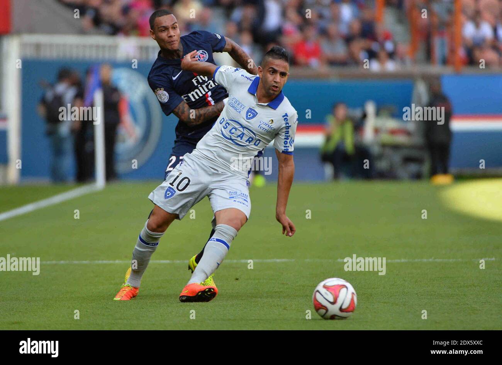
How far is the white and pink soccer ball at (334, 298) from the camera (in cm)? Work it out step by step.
Endpoints: (312, 298), (357, 298)
True span ≈ 31.6 cm
Span in the image = 357 − 312 = 45 px
Focal length ≈ 860 px
Depth = focal length × true span / span in the image = 860 × 31.6 / 45 = 603.9 cm
